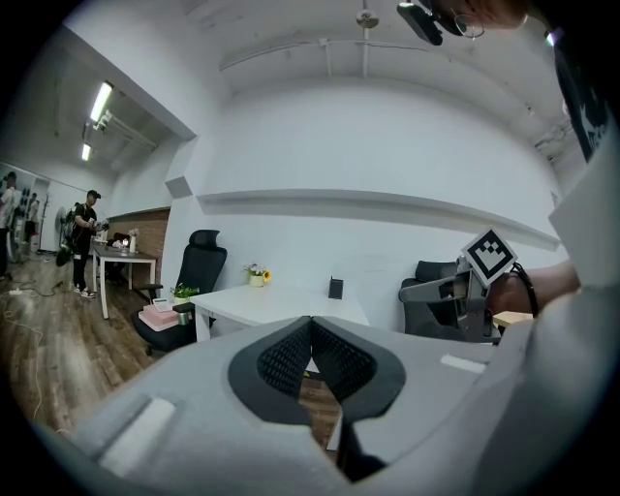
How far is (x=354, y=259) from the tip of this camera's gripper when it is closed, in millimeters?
966

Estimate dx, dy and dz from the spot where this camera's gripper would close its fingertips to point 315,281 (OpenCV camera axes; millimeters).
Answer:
(30, 203, 944)

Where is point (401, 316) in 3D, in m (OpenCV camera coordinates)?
(0.674, 0.515, 0.915)

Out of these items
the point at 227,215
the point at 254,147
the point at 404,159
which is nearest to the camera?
the point at 404,159

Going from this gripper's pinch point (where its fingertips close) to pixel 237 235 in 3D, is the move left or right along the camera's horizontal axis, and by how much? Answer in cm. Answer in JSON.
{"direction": "left", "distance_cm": 64.8}

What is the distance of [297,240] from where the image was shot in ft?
3.65

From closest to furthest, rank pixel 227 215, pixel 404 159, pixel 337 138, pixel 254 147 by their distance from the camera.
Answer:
pixel 404 159
pixel 337 138
pixel 254 147
pixel 227 215

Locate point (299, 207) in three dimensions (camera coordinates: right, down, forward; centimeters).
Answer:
(-8.2, -31.0, 113.9)

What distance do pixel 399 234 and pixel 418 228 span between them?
177mm

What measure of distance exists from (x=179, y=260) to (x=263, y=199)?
1.03 metres

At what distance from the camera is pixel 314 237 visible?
3.584ft

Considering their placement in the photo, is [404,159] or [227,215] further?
[227,215]

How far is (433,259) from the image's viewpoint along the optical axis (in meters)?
0.92

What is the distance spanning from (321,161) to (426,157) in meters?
0.82

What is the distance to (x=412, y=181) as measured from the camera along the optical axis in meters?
0.84

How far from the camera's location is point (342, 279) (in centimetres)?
102.1

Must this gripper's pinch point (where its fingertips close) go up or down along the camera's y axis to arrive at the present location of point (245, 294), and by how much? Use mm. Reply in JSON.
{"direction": "down", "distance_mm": 221}

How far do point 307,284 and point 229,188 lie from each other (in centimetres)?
102.6

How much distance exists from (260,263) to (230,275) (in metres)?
0.33

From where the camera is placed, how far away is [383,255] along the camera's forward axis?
99.0 cm

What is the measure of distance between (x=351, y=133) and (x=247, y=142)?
92.7 cm

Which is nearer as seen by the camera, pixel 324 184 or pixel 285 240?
pixel 324 184

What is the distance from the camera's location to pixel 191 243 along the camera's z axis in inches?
43.38

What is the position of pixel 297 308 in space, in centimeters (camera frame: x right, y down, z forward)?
(-5.9, 29.9, 67.1)

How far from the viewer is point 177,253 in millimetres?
1152

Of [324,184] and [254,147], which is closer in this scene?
[324,184]

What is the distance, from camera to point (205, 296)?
0.61m
